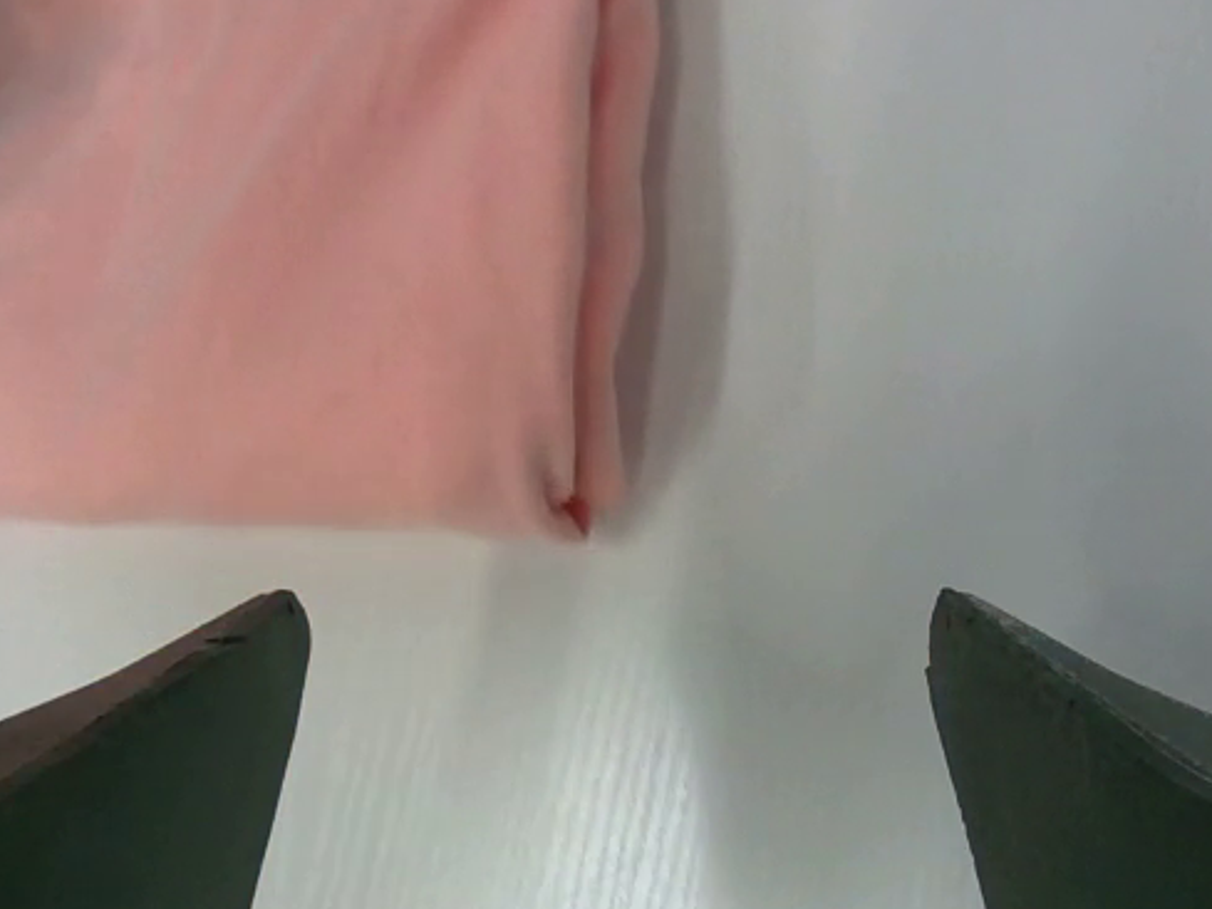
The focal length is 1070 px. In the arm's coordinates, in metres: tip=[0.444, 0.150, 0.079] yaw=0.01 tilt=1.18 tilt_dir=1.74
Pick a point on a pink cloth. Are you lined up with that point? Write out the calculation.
Pink cloth: pixel (246, 305)
Spot straight below the gripper: (742, 664)
Offset right in the picture ≈ -0.088 m
Offset up in the picture ≈ 0.071 m
Picture right, in the arm's axes = (cos(yaw), sin(yaw)) = (cos(0.01), sin(0.01)) = (1.000, 0.010)
Picture up, in the arm's axes = (-sin(yaw), cos(yaw)) = (-0.010, 1.000)
Move = offset right × picture right + offset up × picture up = -0.088 × (1.000, 0.010) + 0.071 × (-0.010, 1.000) = (-0.089, 0.070) m
Target = tip + move = (0.444, 0.150) + (-0.089, 0.070) = (0.355, 0.220) m
Length of the move = √((-0.089)² + 0.070²) = 0.113 m
Lined up (within 0.02 m)? 0.113 ≥ 0.02, so no
